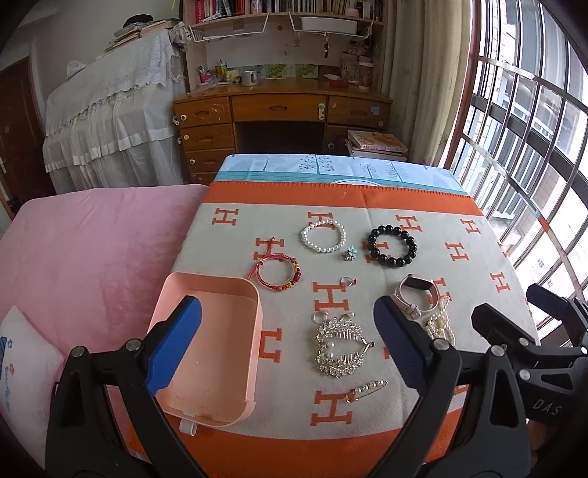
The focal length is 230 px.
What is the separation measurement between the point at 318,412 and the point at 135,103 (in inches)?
59.16

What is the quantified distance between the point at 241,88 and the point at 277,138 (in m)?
0.38

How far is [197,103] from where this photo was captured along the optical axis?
3.326 feet

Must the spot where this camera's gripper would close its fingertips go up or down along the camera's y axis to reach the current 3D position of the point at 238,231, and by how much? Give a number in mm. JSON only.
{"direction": "up", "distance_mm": 32}

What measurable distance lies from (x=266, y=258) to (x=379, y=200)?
267 mm

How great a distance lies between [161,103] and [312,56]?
104.8 centimetres

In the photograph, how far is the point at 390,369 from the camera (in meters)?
0.22

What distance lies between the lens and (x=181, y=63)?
3.395ft

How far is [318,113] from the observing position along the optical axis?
1049mm

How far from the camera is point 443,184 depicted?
499 mm

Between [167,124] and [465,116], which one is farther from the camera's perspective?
[167,124]

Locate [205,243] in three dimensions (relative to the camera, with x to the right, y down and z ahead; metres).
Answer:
(-0.141, 0.022, 0.365)

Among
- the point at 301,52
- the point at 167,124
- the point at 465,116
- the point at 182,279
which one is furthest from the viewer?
the point at 301,52

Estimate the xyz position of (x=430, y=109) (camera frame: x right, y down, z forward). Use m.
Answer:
(0.531, -0.453, 0.630)

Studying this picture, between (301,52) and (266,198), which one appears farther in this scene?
(301,52)

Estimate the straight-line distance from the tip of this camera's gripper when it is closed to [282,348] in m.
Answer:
0.16

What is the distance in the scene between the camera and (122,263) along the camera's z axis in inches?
18.94

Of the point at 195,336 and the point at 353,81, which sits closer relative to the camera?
the point at 195,336

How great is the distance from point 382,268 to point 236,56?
1.67m

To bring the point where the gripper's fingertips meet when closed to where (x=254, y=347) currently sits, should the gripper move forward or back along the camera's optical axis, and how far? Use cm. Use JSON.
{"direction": "forward", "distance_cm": 8.4}

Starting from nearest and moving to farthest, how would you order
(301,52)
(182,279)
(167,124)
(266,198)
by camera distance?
(182,279) < (266,198) < (167,124) < (301,52)

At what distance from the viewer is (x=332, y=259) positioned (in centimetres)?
33.8

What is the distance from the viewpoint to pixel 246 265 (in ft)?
1.09

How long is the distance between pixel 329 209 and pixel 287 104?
2.823 feet

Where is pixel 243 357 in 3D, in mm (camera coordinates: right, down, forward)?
(-53, 151, 234)

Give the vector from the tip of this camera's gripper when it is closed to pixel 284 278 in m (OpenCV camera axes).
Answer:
(-0.005, 0.033, 0.186)

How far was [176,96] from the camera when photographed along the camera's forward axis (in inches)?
43.89
